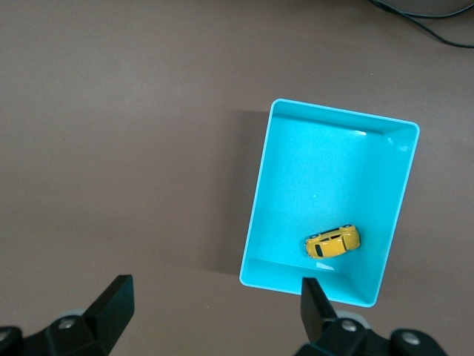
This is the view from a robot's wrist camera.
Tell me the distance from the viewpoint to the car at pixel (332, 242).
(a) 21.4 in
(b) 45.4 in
a
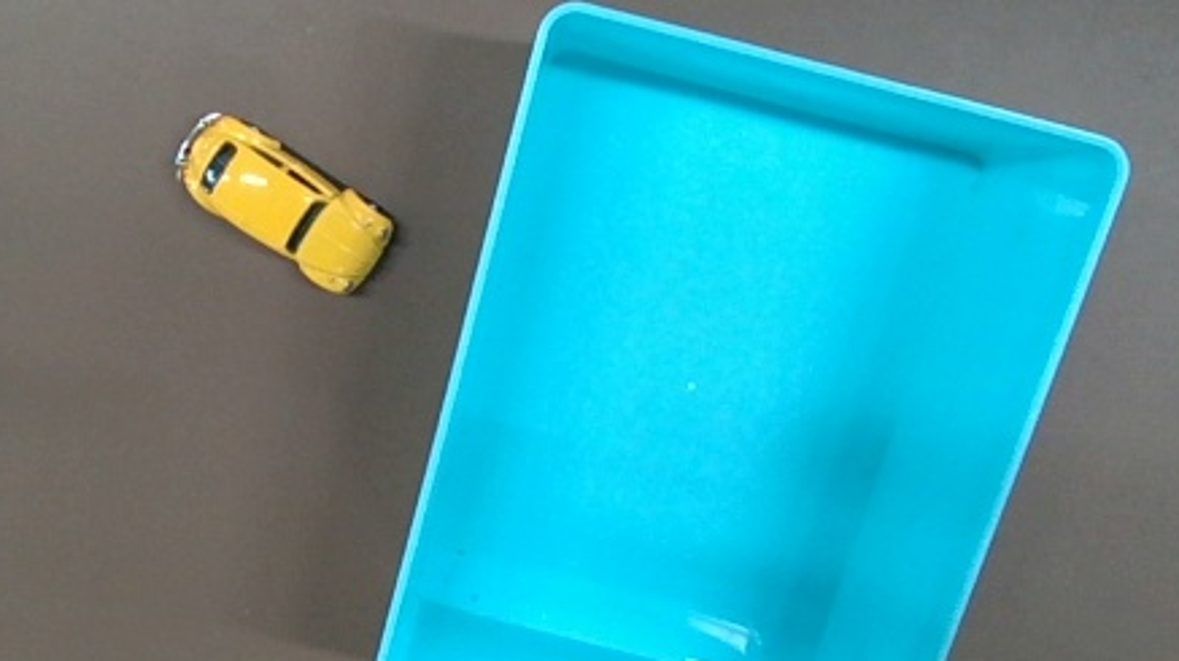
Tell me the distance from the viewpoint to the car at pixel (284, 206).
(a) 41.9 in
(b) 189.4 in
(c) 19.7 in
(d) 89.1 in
c
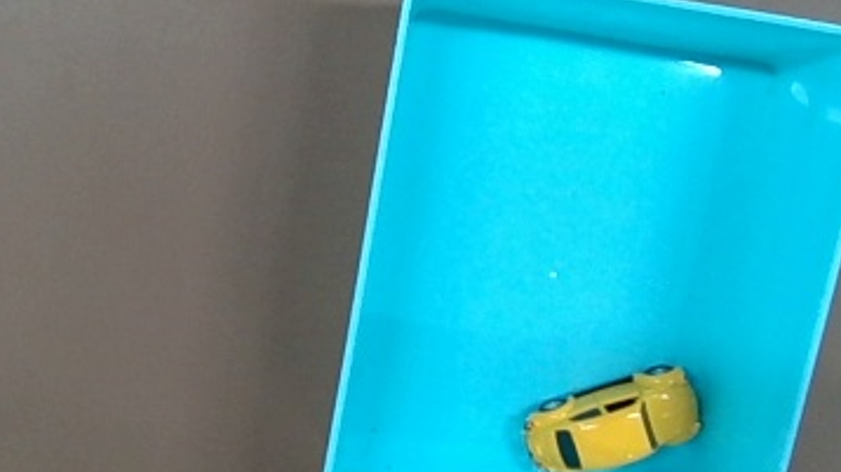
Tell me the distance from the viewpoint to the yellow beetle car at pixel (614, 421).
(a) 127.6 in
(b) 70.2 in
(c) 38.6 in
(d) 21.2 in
d
